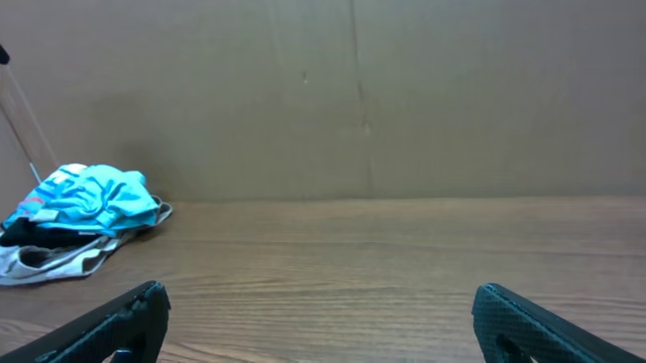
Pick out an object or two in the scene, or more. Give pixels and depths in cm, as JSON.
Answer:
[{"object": "brown cardboard wall", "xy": [352, 91], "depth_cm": 59.9}]

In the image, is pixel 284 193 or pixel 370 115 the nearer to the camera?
pixel 370 115

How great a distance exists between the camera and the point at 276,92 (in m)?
0.63

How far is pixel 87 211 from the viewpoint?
57.9cm

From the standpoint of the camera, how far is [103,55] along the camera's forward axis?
0.69 metres

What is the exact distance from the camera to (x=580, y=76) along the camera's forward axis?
503 millimetres

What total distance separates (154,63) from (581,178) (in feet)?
2.73

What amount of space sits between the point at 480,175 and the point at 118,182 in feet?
2.21

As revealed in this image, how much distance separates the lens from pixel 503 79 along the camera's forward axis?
0.53 m

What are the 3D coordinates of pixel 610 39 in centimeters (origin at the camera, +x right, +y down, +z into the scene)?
(42.7, -20.7, 47.8)

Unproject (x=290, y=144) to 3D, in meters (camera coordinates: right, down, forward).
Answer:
(-0.061, -0.072, 0.669)

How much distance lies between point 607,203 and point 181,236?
2.428 feet

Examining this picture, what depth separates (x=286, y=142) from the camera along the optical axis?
66.9 cm

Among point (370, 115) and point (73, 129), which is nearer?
point (370, 115)

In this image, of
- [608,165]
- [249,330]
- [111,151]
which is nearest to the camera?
[249,330]

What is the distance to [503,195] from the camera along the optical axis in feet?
1.99

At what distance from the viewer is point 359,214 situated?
1.989 ft

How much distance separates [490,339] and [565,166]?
60.9 centimetres
